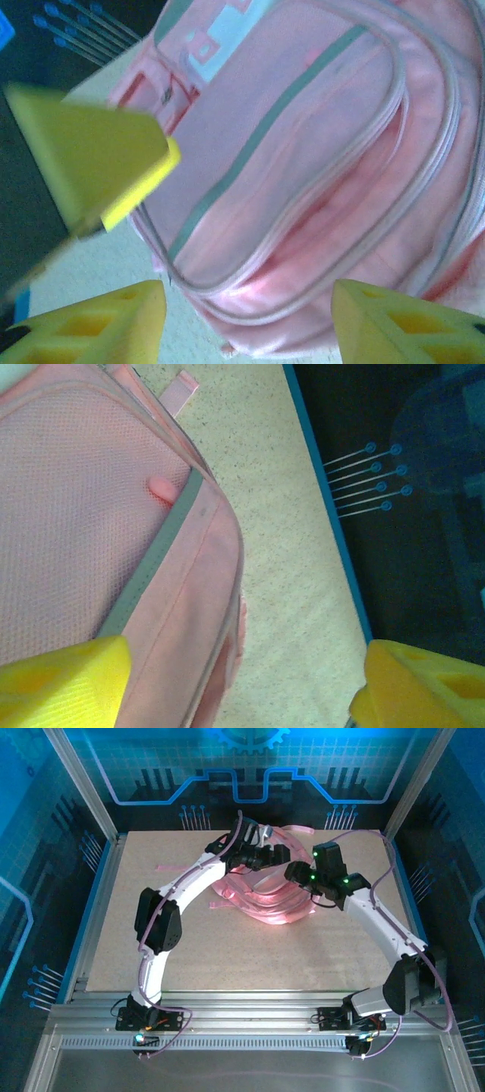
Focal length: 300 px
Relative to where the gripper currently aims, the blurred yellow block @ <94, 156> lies 4 cm to the left and 4 cm up.
